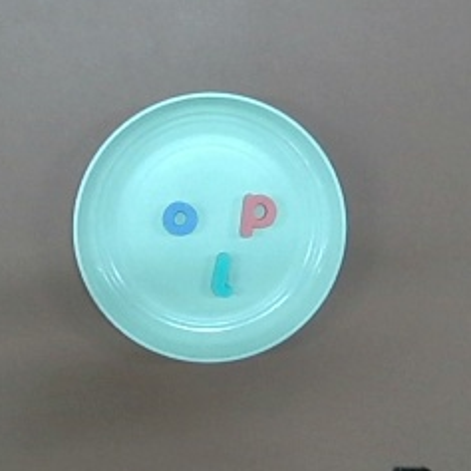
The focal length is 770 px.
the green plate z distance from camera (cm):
58
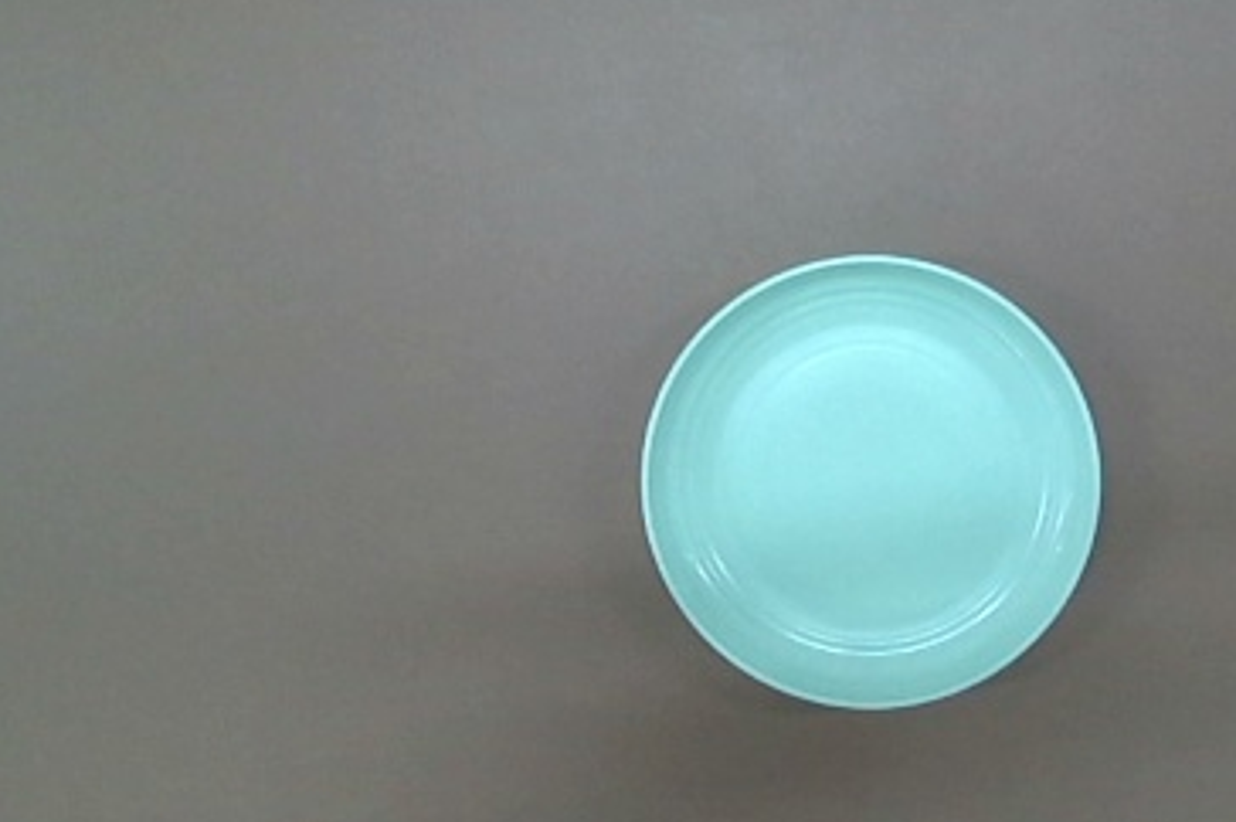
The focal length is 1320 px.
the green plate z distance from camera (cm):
59
